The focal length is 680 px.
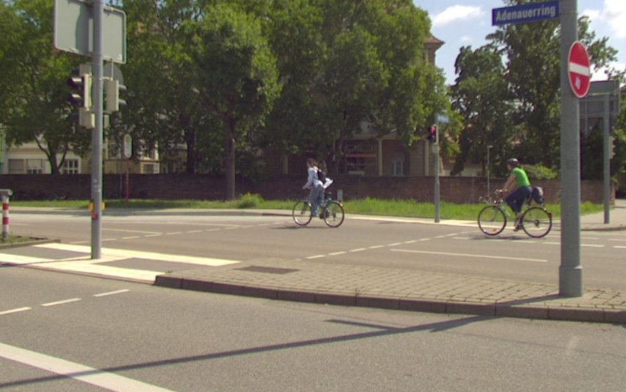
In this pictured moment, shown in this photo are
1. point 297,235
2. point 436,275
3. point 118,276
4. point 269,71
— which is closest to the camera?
point 436,275

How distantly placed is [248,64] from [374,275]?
25.3 metres

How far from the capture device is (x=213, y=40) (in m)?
35.5

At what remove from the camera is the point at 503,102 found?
70.9 metres

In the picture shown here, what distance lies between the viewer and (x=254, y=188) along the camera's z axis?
2098 inches

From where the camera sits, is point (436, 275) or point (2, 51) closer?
point (436, 275)

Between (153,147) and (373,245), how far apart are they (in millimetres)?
38986

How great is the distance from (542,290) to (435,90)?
1813 inches

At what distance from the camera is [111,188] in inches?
2106

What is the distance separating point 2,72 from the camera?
48.3m

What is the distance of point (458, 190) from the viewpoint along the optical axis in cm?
5471

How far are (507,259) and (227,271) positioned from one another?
5007 millimetres

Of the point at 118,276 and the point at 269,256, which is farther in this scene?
the point at 269,256

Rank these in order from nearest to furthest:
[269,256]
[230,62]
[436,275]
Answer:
[436,275], [269,256], [230,62]

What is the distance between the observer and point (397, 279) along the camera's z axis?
8.78 metres

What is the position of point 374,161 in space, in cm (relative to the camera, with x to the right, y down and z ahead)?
(600, -330, 6695)

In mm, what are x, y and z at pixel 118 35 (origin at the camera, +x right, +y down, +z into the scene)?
(-3644, -2911, 12564)

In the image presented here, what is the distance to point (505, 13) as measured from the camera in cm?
784

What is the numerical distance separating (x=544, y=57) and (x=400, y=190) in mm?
24802

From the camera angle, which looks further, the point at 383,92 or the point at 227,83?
the point at 383,92

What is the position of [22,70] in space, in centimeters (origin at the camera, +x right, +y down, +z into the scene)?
(-2372, -989, 5433)

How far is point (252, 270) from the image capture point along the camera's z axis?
9886 millimetres

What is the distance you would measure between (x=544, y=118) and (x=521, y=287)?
6407cm
